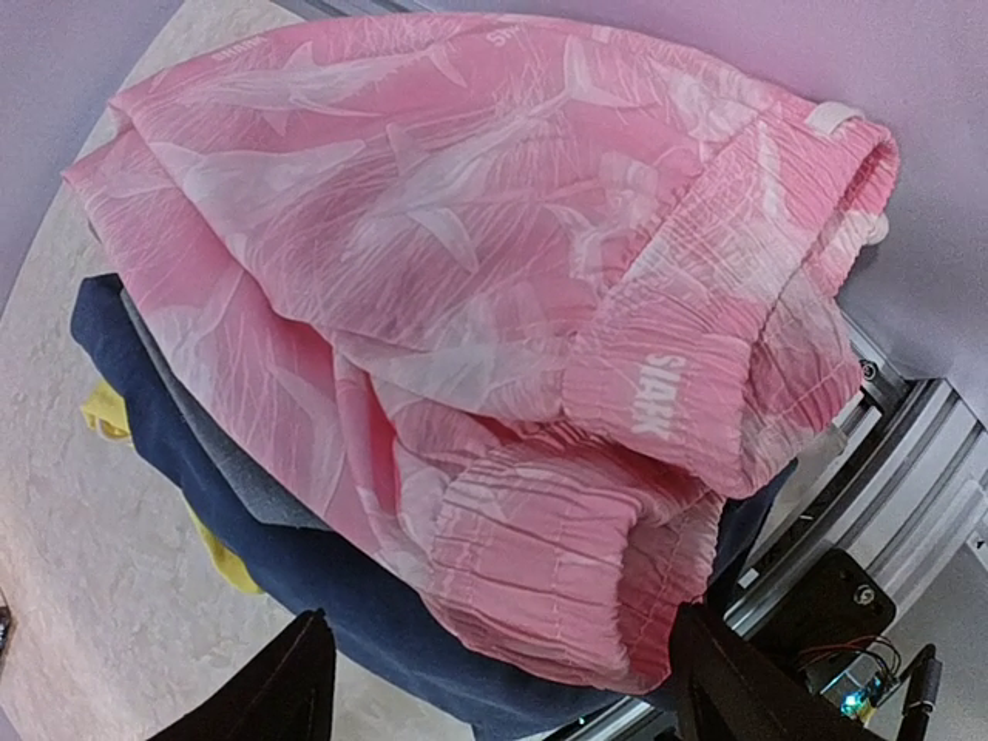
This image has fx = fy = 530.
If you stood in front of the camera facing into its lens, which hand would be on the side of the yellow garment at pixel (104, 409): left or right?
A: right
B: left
A

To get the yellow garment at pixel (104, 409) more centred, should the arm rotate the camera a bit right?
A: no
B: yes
A

